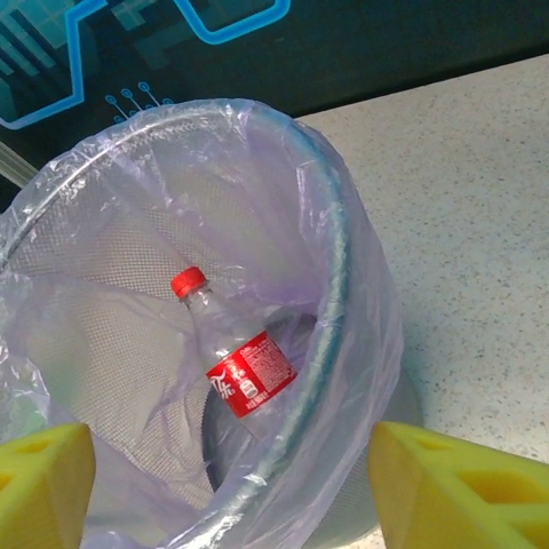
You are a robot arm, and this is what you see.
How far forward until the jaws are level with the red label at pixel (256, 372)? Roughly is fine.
21 centimeters

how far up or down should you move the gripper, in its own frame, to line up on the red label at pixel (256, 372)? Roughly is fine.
down by 14 centimeters

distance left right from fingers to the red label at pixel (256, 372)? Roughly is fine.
right by 2 centimeters

